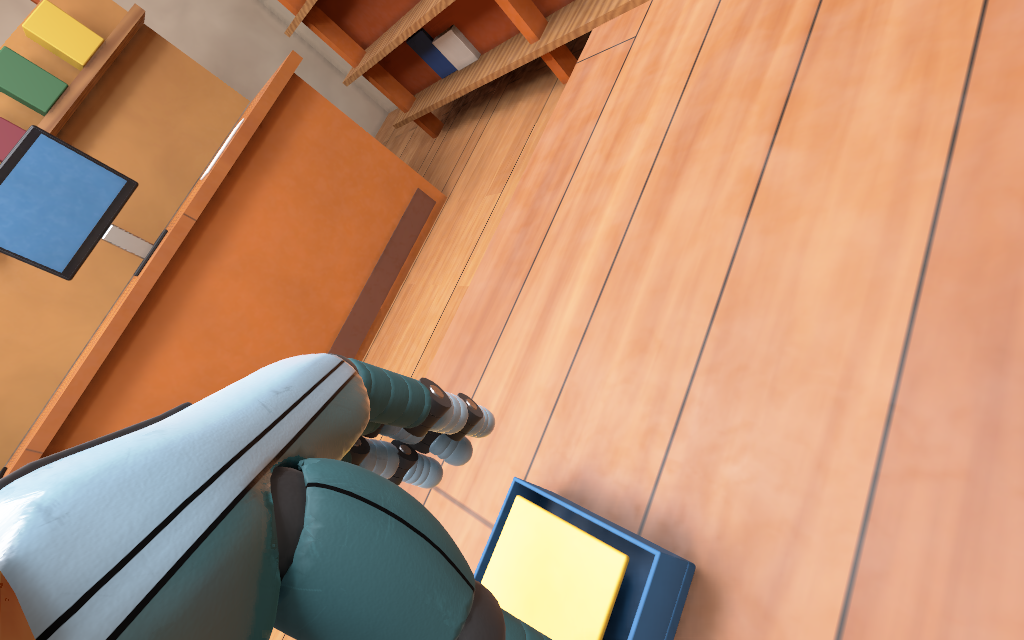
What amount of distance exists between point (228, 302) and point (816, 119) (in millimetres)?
2296

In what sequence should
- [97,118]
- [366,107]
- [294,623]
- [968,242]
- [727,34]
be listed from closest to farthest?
[294,623] → [968,242] → [727,34] → [97,118] → [366,107]

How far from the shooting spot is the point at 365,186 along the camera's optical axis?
8.138 ft

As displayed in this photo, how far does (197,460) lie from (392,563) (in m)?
0.031

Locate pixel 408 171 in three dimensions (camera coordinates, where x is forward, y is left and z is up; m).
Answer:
(2.623, 0.560, 0.803)

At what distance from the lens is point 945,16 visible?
1.182ft

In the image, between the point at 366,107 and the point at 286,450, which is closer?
the point at 286,450

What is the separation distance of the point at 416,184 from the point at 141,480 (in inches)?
108.35

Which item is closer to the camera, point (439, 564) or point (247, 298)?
point (439, 564)

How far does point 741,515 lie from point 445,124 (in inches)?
138.34

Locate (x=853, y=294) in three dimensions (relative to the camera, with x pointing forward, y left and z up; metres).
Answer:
(0.313, -0.220, 0.016)

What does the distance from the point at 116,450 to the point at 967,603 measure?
0.320 metres

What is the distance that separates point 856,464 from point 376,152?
2583mm

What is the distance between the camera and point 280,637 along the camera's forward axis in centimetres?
188.2

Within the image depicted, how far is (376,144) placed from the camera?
2.500 meters

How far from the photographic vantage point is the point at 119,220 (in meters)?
2.705

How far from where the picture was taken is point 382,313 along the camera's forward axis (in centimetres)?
259.3

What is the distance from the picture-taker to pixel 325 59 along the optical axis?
14.254 ft

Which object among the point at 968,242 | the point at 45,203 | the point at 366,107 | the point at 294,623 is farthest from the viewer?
the point at 366,107

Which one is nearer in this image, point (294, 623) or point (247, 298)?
point (294, 623)

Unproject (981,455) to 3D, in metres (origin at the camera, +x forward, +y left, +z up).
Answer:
(0.238, -0.230, -0.066)

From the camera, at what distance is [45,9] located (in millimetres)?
2329

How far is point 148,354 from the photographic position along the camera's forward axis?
1.971 meters
